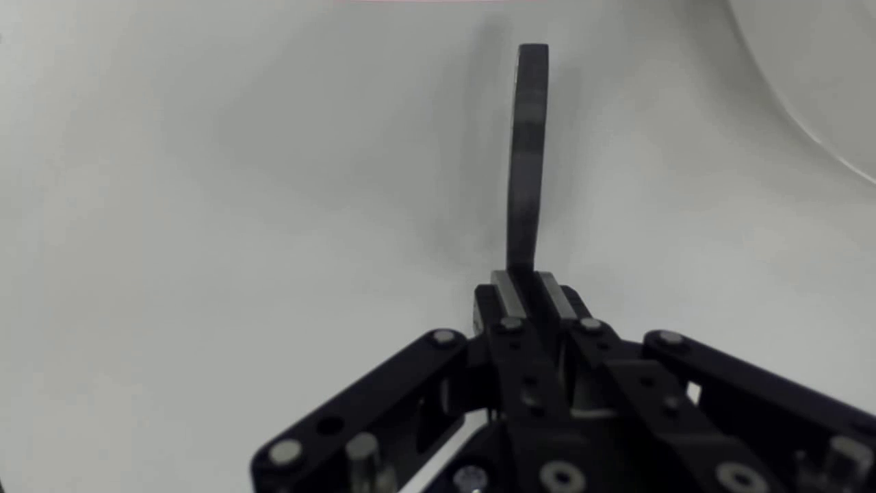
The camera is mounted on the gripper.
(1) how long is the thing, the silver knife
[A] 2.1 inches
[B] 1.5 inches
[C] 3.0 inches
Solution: C
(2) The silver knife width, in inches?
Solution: 0.4 inches
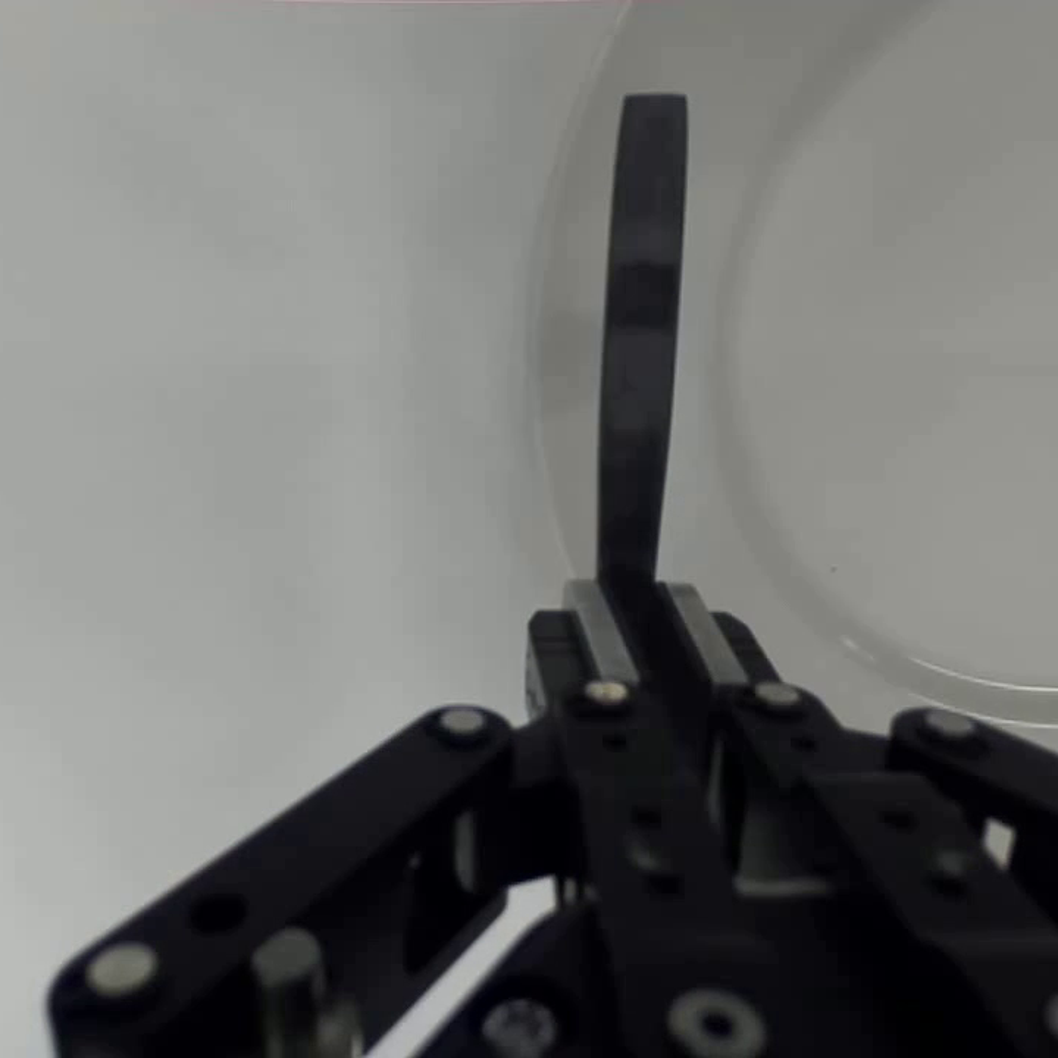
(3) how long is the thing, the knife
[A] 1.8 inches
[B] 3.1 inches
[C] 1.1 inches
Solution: B
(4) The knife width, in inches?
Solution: 0.5 inches
